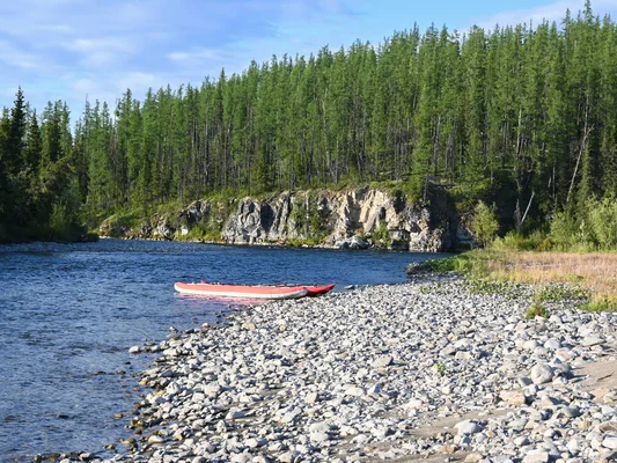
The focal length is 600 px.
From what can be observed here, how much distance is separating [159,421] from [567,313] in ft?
42.5

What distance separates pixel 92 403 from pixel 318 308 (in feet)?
45.1

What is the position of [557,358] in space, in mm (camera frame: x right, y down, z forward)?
(5295, 2698, 12644)

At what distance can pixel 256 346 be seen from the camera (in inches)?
727

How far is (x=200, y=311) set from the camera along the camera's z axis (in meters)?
28.0

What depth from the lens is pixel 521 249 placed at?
6026 centimetres

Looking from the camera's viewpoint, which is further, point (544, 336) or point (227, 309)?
point (227, 309)

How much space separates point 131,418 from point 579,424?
888 centimetres

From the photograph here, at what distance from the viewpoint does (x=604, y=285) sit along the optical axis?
81.1 feet

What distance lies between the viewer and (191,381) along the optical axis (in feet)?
48.4

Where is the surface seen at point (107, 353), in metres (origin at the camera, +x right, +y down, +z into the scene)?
(-6.46, 3.92, 19.15)

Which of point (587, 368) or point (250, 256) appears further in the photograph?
point (250, 256)

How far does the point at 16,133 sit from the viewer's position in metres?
76.2

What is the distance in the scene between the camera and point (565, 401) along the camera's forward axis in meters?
9.85

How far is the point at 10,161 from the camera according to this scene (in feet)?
248

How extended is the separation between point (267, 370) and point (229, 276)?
102ft

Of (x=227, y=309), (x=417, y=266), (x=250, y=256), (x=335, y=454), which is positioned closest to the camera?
(x=335, y=454)

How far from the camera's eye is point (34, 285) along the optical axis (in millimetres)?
36396

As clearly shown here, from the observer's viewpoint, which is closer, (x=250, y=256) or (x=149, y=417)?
(x=149, y=417)

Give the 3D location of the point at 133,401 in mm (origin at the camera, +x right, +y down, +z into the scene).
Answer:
(-4126, 4005, 14098)

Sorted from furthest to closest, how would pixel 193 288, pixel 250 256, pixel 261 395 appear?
pixel 250 256 → pixel 193 288 → pixel 261 395

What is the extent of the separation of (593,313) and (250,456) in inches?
537

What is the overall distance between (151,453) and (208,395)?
3135mm
